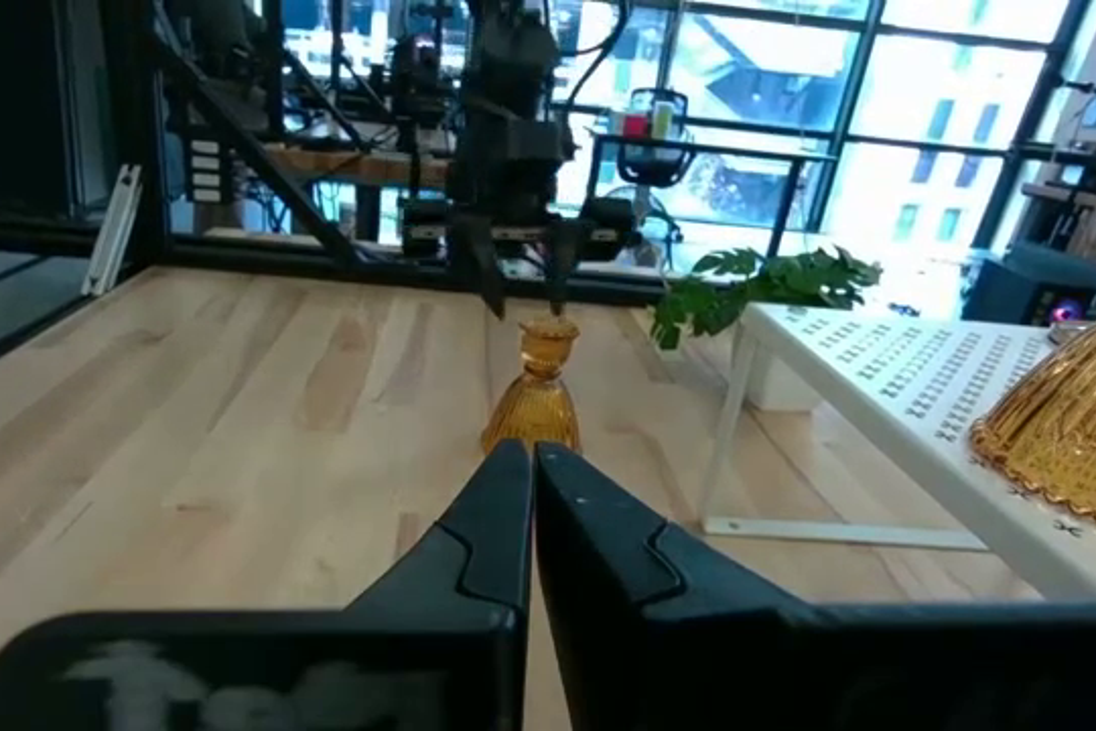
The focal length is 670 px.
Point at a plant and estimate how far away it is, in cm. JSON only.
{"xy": [812, 281], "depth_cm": 48.4}
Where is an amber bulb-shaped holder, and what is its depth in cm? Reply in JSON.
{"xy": [532, 417], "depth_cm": 41.1}
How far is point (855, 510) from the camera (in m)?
0.430
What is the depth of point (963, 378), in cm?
27.0
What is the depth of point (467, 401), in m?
0.517
